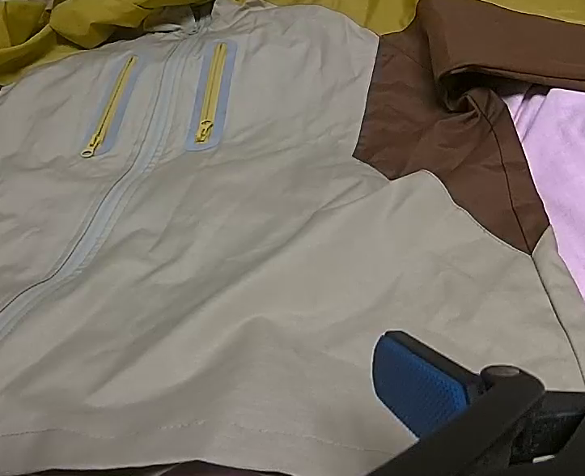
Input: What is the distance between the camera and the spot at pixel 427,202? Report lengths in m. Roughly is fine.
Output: Approx. 0.32 m
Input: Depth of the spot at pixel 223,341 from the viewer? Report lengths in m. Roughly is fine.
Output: Approx. 0.25 m
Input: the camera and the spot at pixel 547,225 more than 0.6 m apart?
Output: No
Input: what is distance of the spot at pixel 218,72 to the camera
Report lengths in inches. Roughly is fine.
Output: Approx. 21 in
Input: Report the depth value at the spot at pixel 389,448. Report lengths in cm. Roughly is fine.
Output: Approx. 19 cm
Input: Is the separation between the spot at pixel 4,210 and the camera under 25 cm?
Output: No
